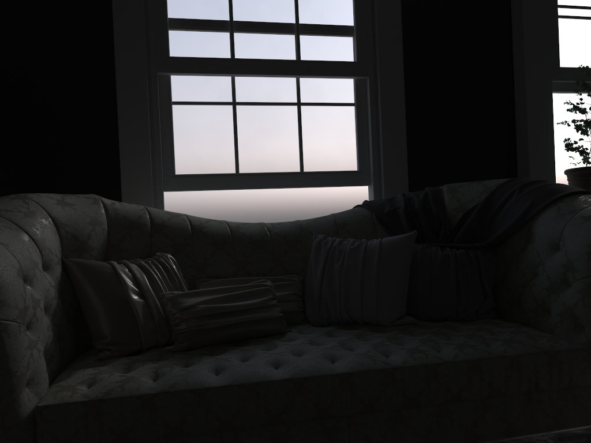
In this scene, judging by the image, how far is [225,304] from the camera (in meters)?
2.13

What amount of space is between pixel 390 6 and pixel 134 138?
1889 mm

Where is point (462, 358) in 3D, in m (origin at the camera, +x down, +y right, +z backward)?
(0.47, 0.61, -1.88)

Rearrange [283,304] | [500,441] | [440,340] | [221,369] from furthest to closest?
[283,304]
[440,340]
[221,369]
[500,441]

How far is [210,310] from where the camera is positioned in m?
2.09

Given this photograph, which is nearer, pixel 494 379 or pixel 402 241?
pixel 494 379

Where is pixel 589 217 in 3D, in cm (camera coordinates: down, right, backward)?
(-6, 122, -212)

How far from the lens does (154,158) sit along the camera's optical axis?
3128 millimetres

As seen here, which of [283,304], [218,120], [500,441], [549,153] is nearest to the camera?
[500,441]

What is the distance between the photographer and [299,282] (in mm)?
2573

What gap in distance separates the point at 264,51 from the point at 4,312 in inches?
91.6

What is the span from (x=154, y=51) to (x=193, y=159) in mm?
687

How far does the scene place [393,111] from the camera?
3.42 metres

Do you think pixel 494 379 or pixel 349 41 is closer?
pixel 494 379

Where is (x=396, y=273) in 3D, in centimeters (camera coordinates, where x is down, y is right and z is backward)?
(19, 47, -241)

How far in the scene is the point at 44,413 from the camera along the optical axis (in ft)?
5.16

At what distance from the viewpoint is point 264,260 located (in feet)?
8.73

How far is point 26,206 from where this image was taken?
6.84ft

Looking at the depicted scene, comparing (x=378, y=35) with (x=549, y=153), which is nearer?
(x=378, y=35)

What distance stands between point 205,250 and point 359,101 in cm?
157

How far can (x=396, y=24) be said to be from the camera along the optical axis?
3.42 meters

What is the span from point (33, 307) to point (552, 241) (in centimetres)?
209

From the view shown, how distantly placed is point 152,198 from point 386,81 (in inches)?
67.1
